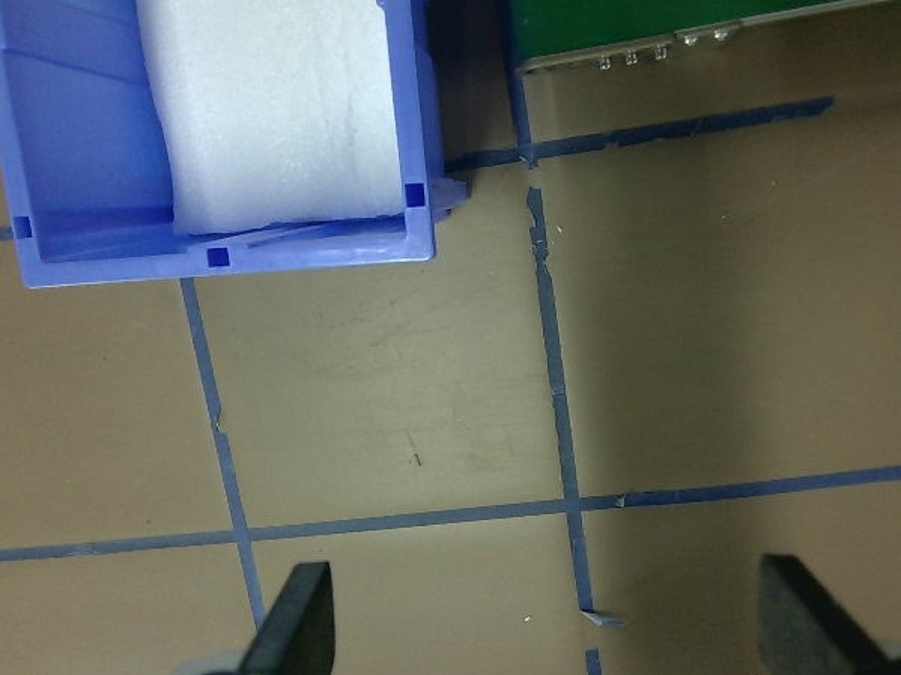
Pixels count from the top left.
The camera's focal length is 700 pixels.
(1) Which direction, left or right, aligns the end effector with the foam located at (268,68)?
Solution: Left
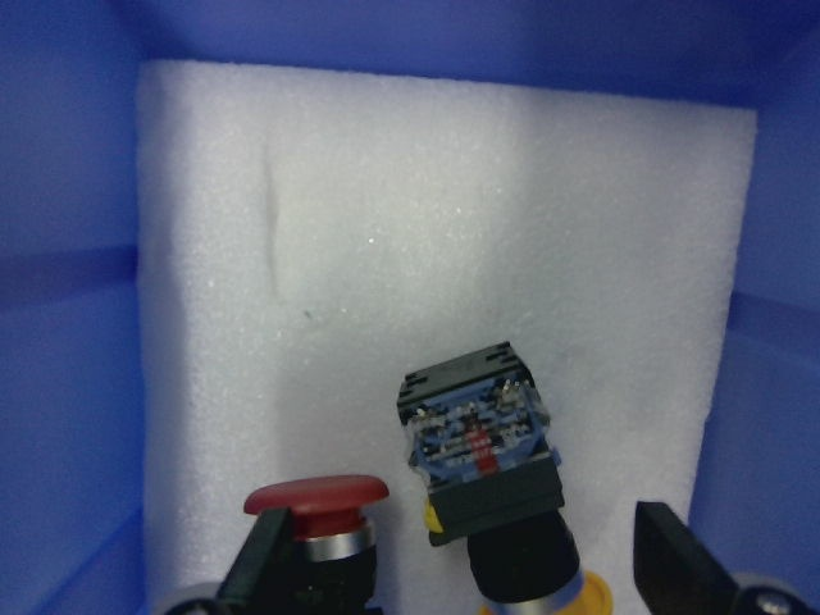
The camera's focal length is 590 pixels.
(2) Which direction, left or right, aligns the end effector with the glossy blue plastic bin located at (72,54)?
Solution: Left
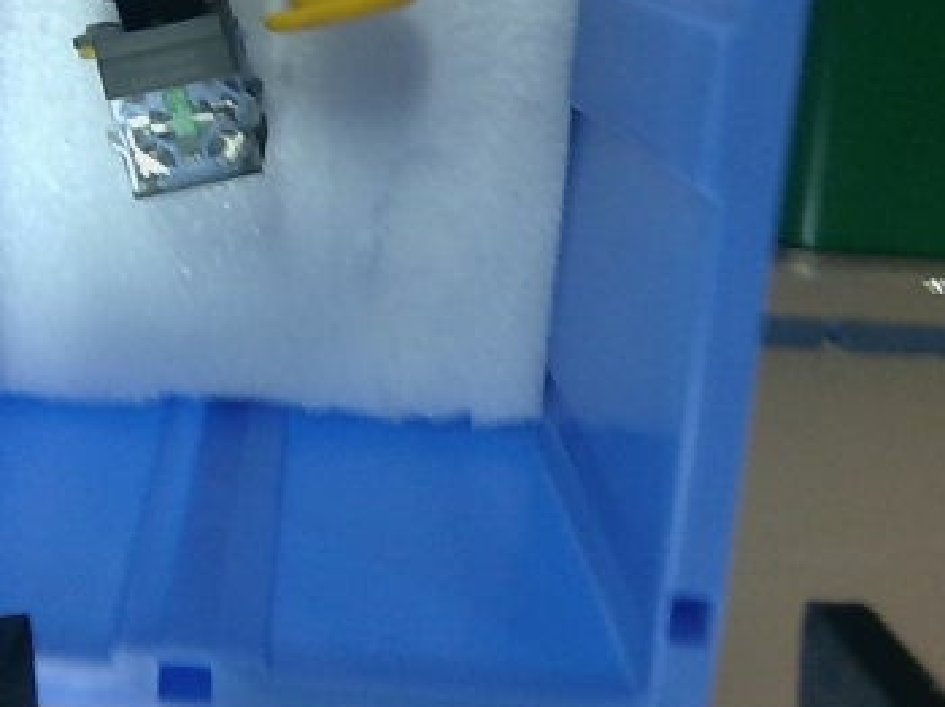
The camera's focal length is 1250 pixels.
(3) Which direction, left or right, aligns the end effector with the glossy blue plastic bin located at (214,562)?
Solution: Left
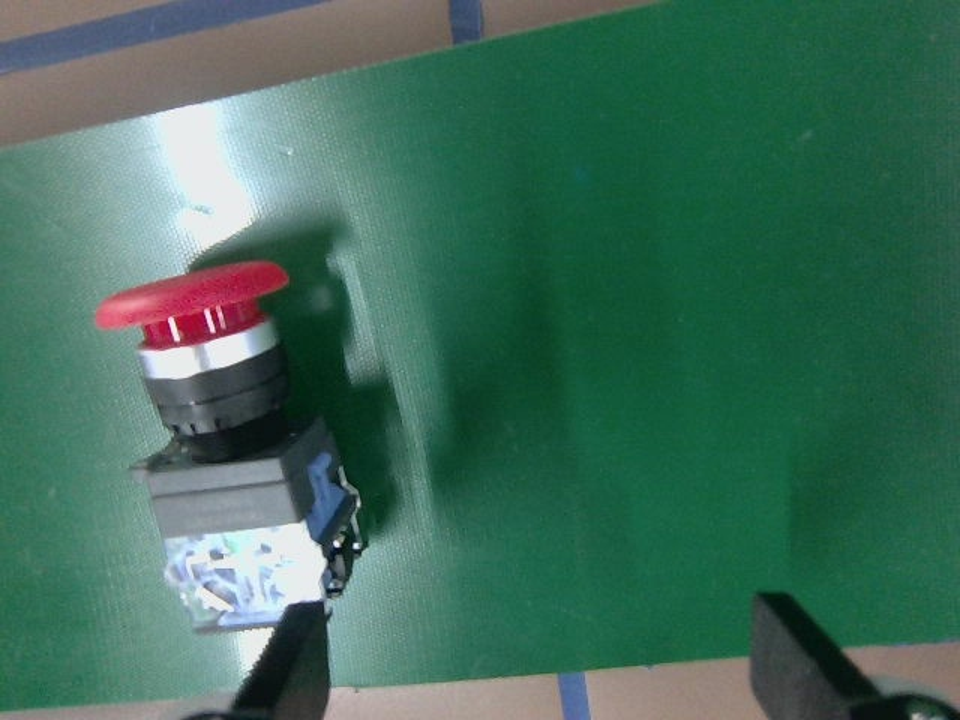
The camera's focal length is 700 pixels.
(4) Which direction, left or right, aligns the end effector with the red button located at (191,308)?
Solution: Left
